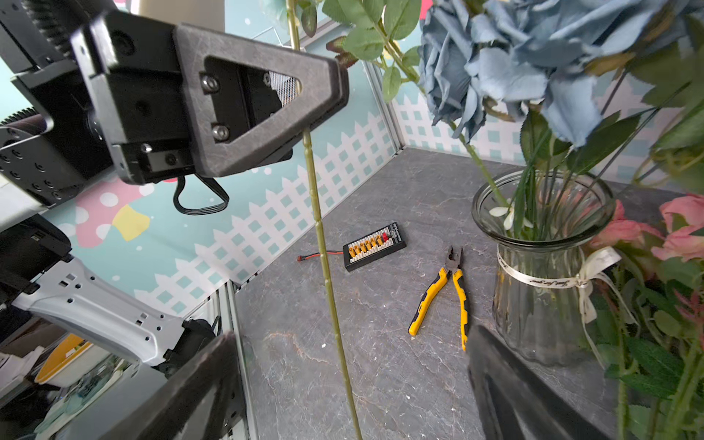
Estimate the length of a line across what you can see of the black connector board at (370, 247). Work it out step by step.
Real size ~ 14.1 cm
Endpoints: (344, 260), (400, 234)
Size in pixels = sqrt((400 - 344)**2 + (260 - 234)**2) = 62 px
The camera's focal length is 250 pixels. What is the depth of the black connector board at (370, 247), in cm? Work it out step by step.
Depth = focal length * real size / size in pixels = 250 * 14.1 / 62 = 56.9 cm
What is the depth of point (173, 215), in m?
0.656
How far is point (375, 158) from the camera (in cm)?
92.1
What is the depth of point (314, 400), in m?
0.399
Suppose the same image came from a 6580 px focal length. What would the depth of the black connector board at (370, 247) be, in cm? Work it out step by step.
Depth = focal length * real size / size in pixels = 6580 * 14.1 / 62 = 1496.4 cm
